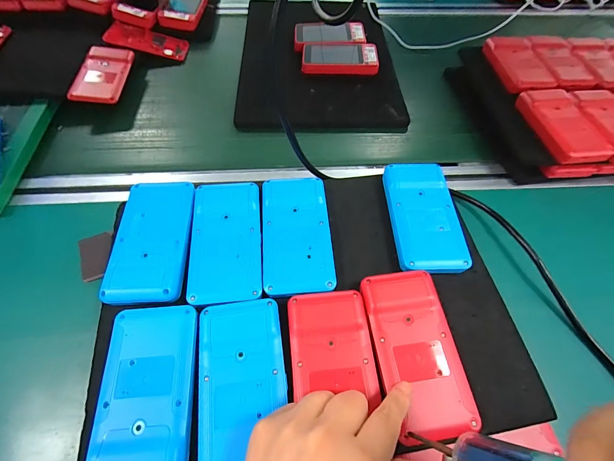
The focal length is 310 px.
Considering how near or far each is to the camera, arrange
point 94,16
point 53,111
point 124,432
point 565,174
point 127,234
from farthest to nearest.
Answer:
point 94,16, point 53,111, point 565,174, point 127,234, point 124,432

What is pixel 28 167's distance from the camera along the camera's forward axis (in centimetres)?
38.3

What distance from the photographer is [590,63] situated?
0.461 m

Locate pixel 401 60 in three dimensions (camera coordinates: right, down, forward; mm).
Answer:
(176, -315, 567)

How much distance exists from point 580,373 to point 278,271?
1.010 ft

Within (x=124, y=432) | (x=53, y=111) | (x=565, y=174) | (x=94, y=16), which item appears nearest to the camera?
(x=124, y=432)

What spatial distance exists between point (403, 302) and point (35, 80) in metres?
0.590

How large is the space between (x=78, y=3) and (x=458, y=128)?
0.650 meters

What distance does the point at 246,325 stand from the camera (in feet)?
0.781

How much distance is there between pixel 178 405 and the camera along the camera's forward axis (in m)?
0.214

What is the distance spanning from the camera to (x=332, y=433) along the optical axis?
0.164 meters

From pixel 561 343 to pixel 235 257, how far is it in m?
0.333

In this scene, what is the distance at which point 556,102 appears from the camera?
1.313ft

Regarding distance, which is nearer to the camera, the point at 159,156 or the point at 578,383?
the point at 578,383

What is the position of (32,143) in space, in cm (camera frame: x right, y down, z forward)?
(-35.1, -11.1, 39.1)

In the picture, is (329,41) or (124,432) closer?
(124,432)

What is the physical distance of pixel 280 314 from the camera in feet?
0.835

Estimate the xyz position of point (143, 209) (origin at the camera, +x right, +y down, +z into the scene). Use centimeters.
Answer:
(-15.5, -2.0, 29.0)

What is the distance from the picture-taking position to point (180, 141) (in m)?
0.424

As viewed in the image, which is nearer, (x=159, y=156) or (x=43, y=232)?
(x=159, y=156)

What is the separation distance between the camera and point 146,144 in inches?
16.44

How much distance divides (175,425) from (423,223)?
0.848ft

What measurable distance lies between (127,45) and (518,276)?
0.650 meters
